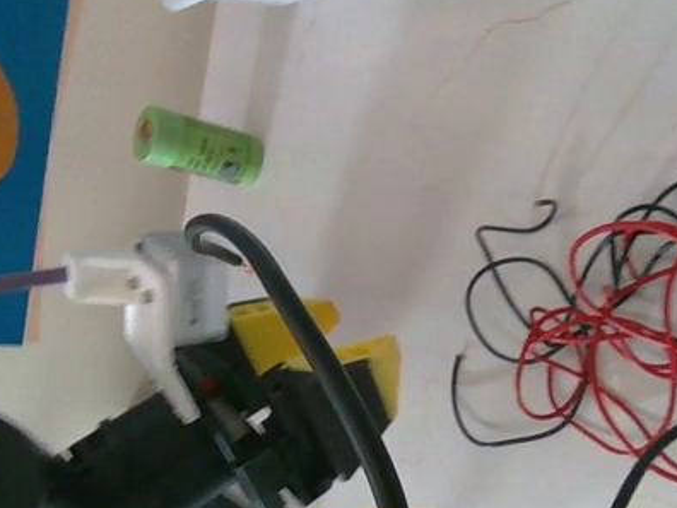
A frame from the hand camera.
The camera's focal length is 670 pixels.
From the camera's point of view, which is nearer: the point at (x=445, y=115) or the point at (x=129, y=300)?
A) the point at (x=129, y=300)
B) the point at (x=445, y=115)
A) the point at (x=129, y=300)
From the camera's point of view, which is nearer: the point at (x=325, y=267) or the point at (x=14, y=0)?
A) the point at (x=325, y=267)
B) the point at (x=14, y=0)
A) the point at (x=325, y=267)
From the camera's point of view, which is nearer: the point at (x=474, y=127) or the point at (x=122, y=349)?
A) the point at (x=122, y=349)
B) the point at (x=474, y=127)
B) the point at (x=474, y=127)
